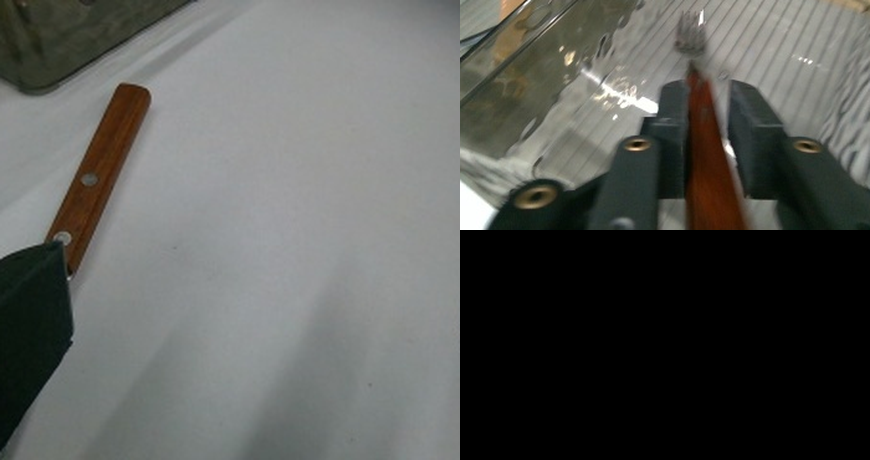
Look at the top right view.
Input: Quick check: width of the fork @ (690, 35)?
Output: The width across the fork @ (690, 35) works out to 2.3 cm.
